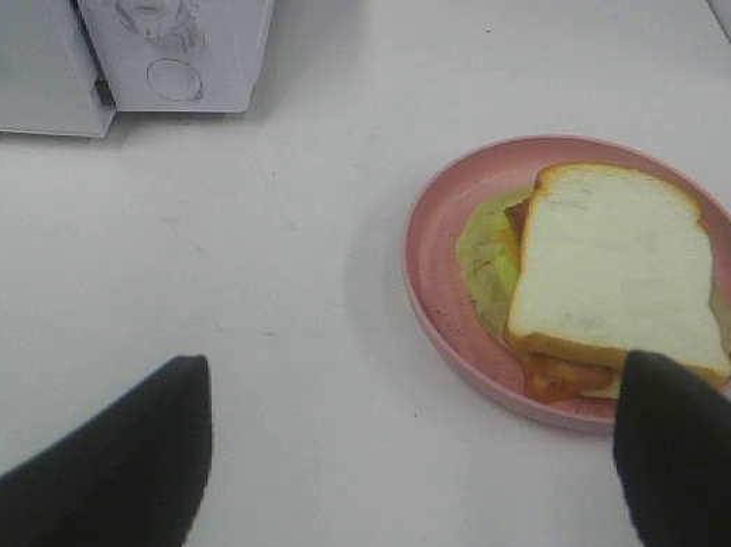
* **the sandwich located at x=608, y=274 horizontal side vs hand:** right
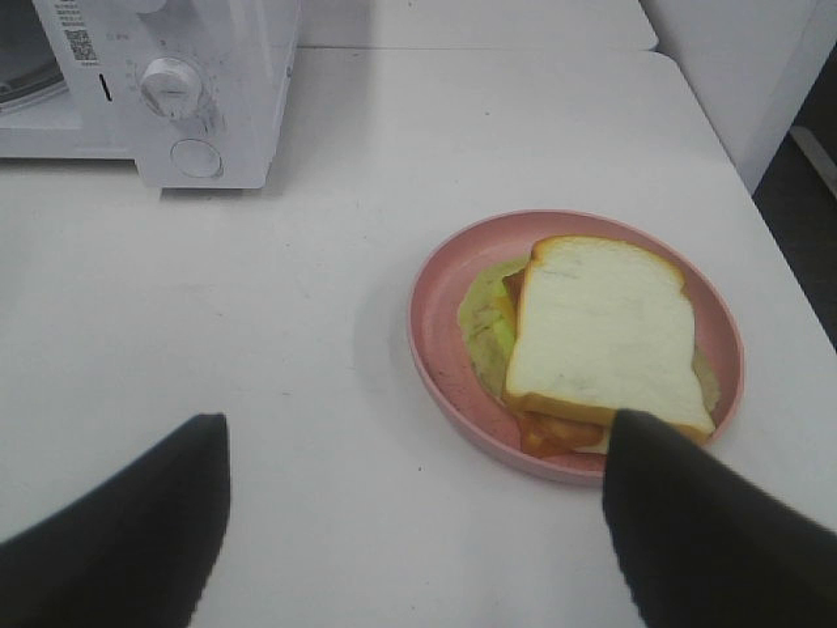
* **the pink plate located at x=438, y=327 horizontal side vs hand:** right
